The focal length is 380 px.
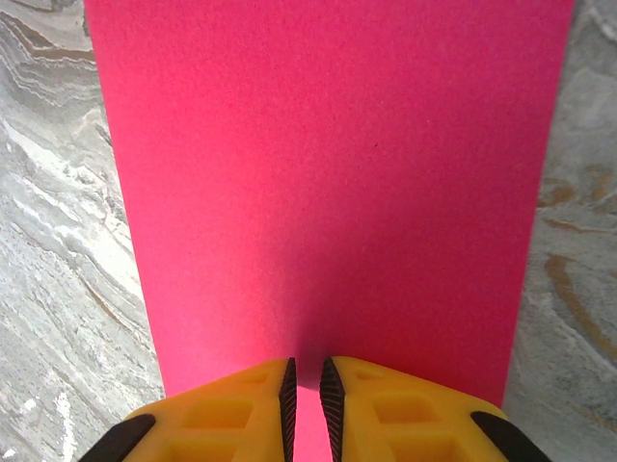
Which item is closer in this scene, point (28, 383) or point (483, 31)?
point (483, 31)

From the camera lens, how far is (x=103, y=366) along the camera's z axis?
13.9 cm

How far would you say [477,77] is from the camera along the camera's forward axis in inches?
2.36

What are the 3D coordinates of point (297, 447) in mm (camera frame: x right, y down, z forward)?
(-4, 61, 106)

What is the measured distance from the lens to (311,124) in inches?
2.93

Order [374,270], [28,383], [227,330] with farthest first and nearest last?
[28,383] → [227,330] → [374,270]

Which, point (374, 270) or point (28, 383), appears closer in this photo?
point (374, 270)

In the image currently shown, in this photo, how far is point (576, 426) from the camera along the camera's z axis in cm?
7.1

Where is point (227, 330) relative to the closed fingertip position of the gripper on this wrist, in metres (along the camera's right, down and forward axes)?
(-0.024, -0.008, 0.009)

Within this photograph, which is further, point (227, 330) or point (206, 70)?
point (227, 330)

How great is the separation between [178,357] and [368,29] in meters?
0.103

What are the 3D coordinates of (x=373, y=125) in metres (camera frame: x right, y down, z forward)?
(0.012, -0.020, 0.069)

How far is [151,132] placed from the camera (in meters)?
0.093

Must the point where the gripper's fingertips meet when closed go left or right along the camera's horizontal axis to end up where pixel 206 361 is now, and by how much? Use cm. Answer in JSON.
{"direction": "left", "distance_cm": 3.1}

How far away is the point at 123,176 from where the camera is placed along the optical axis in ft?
0.335

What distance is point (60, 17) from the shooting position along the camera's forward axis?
0.311 ft

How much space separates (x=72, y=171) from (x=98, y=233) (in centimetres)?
2.0

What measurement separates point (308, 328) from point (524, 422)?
4.9cm

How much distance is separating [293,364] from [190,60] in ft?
0.237

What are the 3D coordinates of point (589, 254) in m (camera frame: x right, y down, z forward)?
(0.046, 0.004, 0.061)

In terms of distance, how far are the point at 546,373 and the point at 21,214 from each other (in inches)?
6.35

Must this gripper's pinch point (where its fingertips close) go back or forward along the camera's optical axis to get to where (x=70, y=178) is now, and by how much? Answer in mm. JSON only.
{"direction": "forward", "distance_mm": 20}

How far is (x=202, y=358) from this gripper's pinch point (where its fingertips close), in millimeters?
37

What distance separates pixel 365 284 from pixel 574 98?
0.158 ft

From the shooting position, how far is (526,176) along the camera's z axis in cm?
6.1

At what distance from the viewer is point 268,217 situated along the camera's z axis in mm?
85

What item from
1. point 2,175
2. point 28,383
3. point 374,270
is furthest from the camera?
point 28,383
